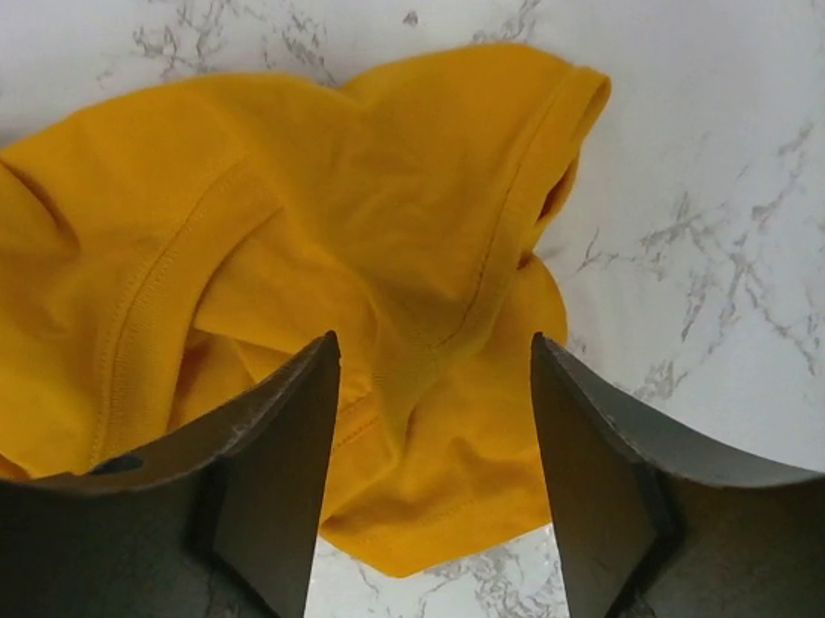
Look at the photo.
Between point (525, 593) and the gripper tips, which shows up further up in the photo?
the gripper tips
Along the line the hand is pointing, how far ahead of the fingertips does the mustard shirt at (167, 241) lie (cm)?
4.6 cm
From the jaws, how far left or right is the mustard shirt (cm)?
left: 8.4 cm
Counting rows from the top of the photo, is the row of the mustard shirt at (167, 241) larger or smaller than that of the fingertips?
smaller
